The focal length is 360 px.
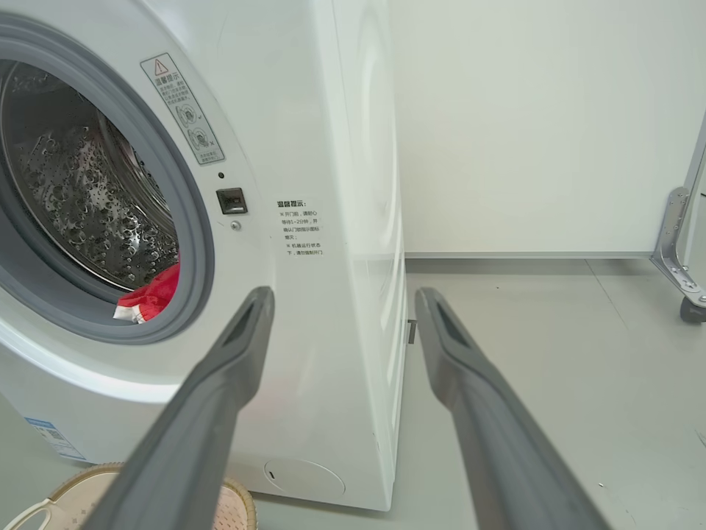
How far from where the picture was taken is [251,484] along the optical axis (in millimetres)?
505

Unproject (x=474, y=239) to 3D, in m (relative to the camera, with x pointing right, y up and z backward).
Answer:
(0.315, 0.068, -0.993)

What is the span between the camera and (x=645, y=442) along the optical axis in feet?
1.871

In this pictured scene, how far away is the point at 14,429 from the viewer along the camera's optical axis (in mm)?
687

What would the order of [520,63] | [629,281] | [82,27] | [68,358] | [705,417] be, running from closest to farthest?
[82,27] → [68,358] → [705,417] → [520,63] → [629,281]

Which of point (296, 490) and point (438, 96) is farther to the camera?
point (438, 96)

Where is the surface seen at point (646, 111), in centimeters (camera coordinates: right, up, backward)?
(60.4, 31.8, -79.4)

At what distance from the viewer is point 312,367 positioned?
35.7 centimetres

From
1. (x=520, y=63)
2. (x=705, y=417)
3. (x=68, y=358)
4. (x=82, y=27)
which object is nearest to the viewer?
(x=82, y=27)

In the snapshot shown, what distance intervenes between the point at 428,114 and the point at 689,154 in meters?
0.566

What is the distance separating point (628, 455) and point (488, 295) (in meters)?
0.474

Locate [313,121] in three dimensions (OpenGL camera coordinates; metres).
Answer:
(-0.029, 0.097, -0.248)

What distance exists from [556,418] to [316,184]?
0.615 metres

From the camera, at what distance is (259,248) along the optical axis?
0.317m

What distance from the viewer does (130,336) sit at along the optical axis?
0.405 meters

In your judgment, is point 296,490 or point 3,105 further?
point 296,490

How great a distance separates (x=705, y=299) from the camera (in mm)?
770

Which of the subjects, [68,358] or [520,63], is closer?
[68,358]

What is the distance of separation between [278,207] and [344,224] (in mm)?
53

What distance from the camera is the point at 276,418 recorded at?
0.411 metres

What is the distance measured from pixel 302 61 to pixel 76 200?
0.425 metres

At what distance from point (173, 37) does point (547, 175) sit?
863mm

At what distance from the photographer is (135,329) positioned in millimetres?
398
